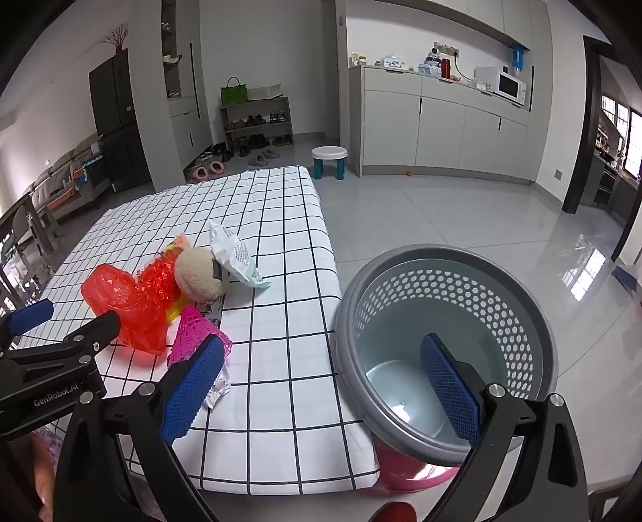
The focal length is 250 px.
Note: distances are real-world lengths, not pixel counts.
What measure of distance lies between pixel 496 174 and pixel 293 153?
2012 millimetres

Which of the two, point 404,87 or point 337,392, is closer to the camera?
point 337,392

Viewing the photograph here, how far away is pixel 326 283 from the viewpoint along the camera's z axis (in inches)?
11.57

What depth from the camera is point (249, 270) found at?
27.4 cm

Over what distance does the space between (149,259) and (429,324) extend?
1.584ft

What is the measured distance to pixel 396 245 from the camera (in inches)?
42.61

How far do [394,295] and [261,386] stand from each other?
215 mm

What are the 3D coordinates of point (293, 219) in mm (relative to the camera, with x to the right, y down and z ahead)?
(-49, -94, 413)

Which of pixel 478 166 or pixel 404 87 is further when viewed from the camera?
pixel 478 166

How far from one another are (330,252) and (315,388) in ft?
0.650

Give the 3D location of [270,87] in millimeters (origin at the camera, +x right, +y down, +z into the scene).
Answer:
(-555, -2015, 2069)

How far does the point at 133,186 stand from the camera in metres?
2.195

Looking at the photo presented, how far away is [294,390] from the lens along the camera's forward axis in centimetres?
19.8

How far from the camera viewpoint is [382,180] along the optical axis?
166.2 centimetres

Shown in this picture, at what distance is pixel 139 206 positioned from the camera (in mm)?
544

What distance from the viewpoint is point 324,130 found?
9.009ft

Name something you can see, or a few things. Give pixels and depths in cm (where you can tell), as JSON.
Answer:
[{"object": "grey perforated bin", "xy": [445, 341]}, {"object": "pink stool", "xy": [409, 470]}, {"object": "small white stool", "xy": [329, 154], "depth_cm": 153.8}, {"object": "red bag", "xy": [129, 305], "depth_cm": 17.3}]

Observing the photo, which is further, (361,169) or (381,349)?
(361,169)
